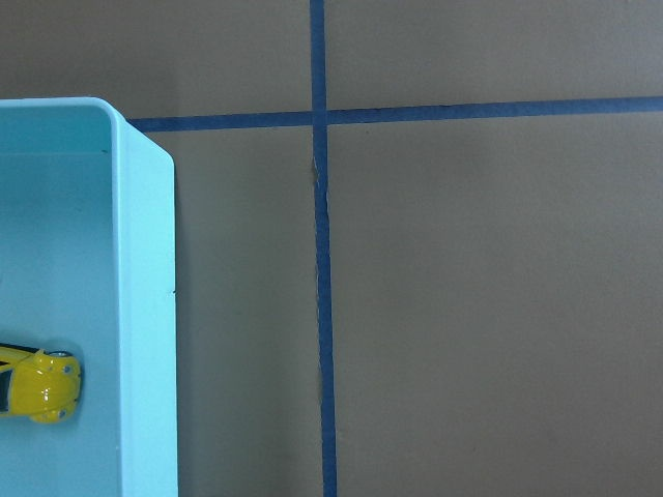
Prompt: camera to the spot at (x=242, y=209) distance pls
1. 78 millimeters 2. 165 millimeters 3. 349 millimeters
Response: 3

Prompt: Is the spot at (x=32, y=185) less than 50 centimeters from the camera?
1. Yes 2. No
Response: 1

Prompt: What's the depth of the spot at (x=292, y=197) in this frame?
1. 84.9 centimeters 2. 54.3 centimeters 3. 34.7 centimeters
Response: 3

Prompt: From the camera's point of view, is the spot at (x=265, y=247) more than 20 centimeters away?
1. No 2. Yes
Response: 2

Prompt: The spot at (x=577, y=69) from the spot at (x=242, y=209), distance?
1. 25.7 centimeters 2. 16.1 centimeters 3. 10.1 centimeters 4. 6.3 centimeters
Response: 1

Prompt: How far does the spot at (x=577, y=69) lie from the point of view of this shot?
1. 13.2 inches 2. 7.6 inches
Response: 1

